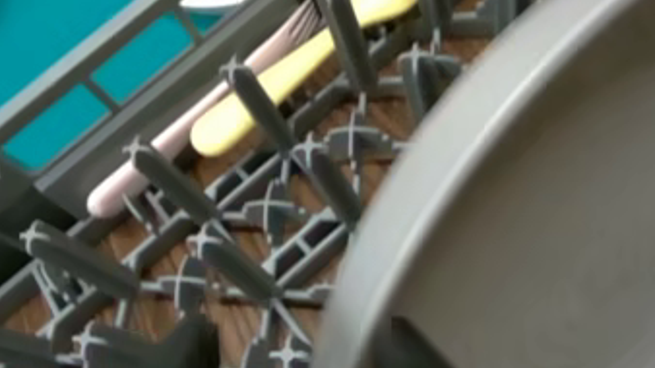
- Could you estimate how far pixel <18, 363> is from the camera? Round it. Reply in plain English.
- The range from the camera to pixel <18, 363> is 12 in.
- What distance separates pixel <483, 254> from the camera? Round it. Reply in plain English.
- Pixel <483, 254> appears at a camera distance of 5 in.
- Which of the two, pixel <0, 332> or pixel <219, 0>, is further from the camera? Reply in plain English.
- Depth comparison of pixel <0, 332> and pixel <219, 0>: the farther is pixel <219, 0>.
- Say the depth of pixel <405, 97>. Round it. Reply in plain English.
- The z-distance from the camera to pixel <405, 97> is 13 in.
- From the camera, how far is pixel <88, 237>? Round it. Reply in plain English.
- Relative to the camera, pixel <88, 237> sits at a depth of 13 in.
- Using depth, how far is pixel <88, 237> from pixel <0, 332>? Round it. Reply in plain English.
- A straight line from pixel <88, 237> to pixel <0, 332> would be 3 in long.
